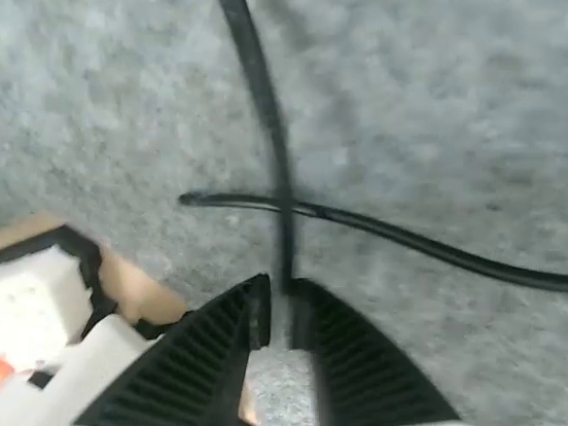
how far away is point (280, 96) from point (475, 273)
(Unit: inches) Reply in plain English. In the real scene, point (475, 273) and point (280, 96) are separated by 2.6 inches, point to point.
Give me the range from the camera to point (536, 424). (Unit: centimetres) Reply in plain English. The camera is separated from point (536, 424) by 14.1 centimetres.
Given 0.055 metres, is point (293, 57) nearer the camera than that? Nope
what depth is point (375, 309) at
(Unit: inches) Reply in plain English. In camera coordinates, point (375, 309) has a depth of 5.3 inches.
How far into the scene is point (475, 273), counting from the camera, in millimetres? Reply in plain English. Looking through the camera, point (475, 273) is about 117 millimetres away.
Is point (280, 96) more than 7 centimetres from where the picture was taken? Yep
